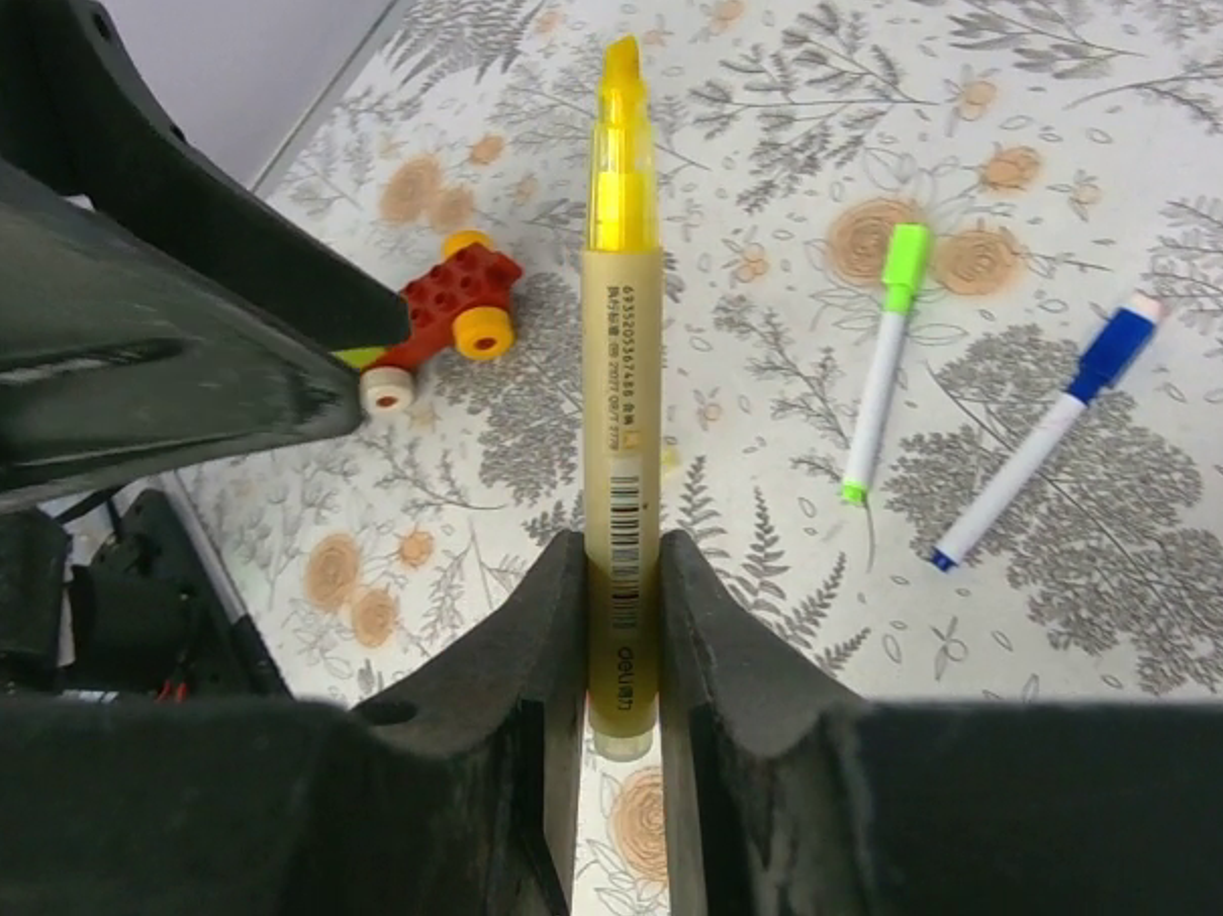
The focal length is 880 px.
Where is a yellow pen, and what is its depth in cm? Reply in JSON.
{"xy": [621, 259], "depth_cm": 11.2}
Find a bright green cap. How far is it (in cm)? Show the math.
Position in the image: (906, 255)
Endpoints: (892, 312), (915, 224)
Size in the image = √((915 − 892)² + (312 − 224)²) = 91 px
Physical size ≈ 3.4 cm
Depth = focal length × physical size ÷ size in the image = 880 × 3.4 ÷ 91 = 32.9 cm
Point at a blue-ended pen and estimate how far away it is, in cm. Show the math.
Position in the image: (1126, 332)
Endpoints: (940, 566), (1153, 299)
Size in the image = √((1153 − 940)² + (566 − 299)²) = 342 px
Physical size ≈ 11.4 cm
Depth = focal length × physical size ÷ size in the image = 880 × 11.4 ÷ 342 = 29.3 cm
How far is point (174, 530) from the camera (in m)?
0.51
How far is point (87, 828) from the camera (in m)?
0.03
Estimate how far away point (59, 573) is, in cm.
40.2
